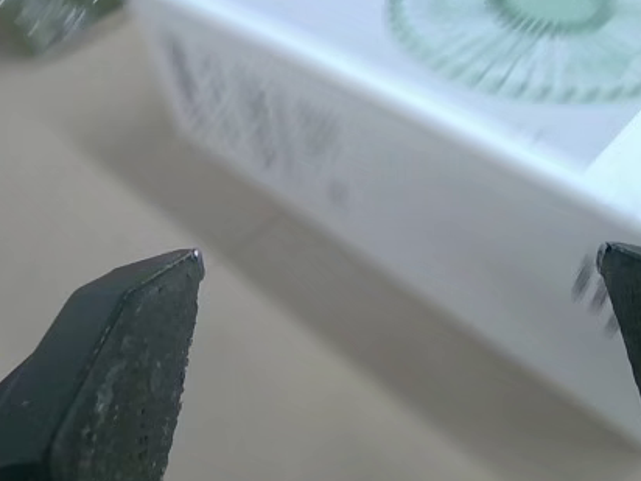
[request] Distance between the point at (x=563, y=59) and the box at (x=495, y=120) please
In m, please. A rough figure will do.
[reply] 0.03 m
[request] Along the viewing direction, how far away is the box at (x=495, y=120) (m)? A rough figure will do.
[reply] 0.15 m
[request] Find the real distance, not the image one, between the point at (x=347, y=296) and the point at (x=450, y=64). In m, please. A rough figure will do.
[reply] 0.09 m
